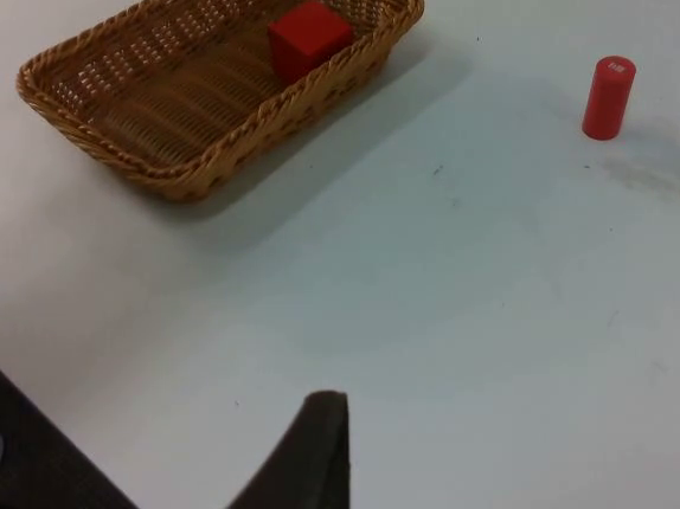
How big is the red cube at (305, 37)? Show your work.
Real size ≈ 6.6 cm
Opposite edges: (272, 60), (339, 15)
Apparent size = √((339 − 272)² + (60 − 15)²) = 81 px
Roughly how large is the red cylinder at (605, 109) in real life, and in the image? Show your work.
Real size ≈ 6.4 cm
Opposite edges: (598, 138), (619, 57)
Apparent size = √((619 − 598)² + (138 − 57)²) = 84 px
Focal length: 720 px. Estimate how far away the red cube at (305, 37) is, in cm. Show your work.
Distance = focal length × real size ÷ apparent size = 720 × 6.6 ÷ 81 = 58.7 cm
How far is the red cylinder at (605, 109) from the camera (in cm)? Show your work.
Distance = focal length × real size ÷ apparent size = 720 × 6.4 ÷ 84 = 54.9 cm
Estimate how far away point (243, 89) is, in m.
0.614
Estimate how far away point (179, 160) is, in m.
0.558
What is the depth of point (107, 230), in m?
0.533
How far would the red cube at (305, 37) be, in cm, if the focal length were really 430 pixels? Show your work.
Distance = focal length × real size ÷ apparent size = 430 × 6.6 ÷ 81 = 35.0 cm
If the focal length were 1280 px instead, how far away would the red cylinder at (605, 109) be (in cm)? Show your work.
Distance = focal length × real size ÷ apparent size = 1280 × 6.4 ÷ 84 = 97.5 cm
